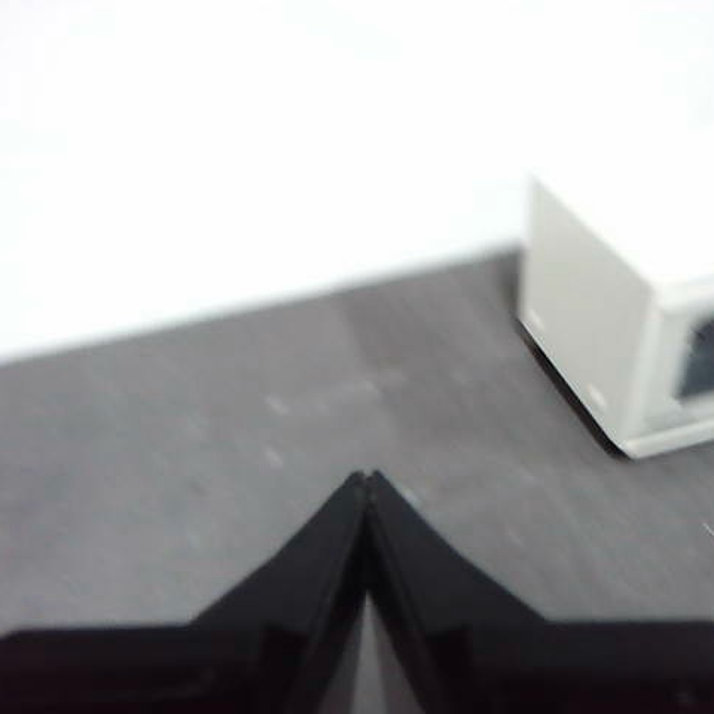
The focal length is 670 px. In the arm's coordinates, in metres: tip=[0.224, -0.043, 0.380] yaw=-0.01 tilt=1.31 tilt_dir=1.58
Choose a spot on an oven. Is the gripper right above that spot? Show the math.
Oven: pixel (652, 313)
Where the gripper would land: below the image
Error right in the image ≈ 0.193 m
Error up in the image ≈ 0.336 m
Image right, in the arm's axes = (cos(yaw), sin(yaw)) = (cos(-0.01), sin(-0.01)) = (1.000, -0.010)
Image up, in the arm's axes = (-sin(yaw), cos(yaw)) = (0.010, 1.000)
Move = error right * image right + error up * image up = 0.193 * (1.000, -0.010) + 0.336 * (0.010, 1.000) = (0.196, 0.334) m
Target = tip + move = (0.224, -0.043) + (0.196, 0.334) = (0.420, 0.291) m
Length of the move = sqrt(0.196^2 + 0.334^2) = 0.387 m
Lined up (within 0.02 m)? 0.387 >= 0.02, so no
